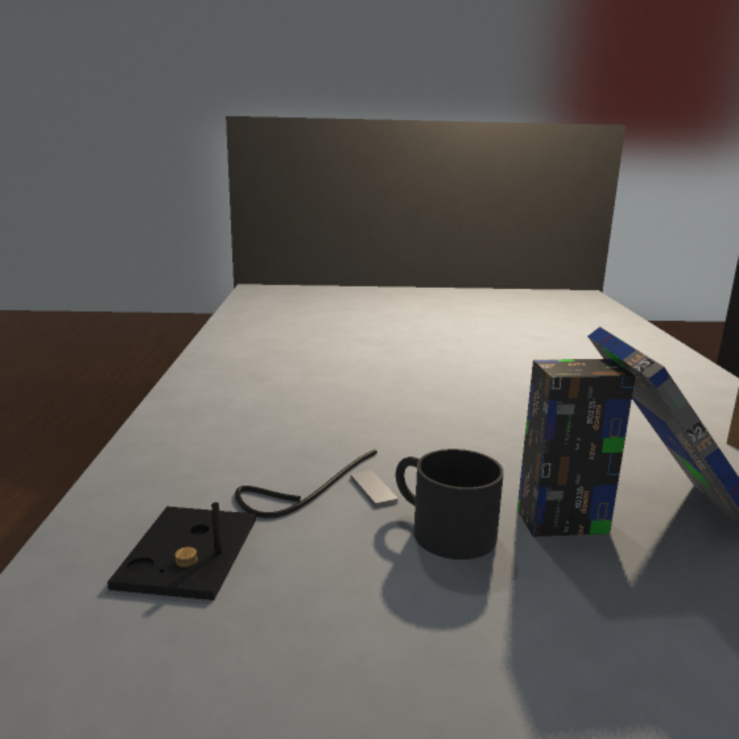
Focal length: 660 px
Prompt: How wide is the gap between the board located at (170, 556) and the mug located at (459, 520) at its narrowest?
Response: 15.2 cm

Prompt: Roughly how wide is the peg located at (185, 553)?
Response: 1.9 cm

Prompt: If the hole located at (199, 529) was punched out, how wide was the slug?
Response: 1.9 cm

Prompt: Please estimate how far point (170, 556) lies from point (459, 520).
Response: 27.3 cm

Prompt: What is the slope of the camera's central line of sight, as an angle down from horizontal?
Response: 19 deg

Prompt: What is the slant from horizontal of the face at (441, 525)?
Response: 90 deg

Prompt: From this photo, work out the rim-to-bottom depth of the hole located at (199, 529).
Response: 0.6 cm

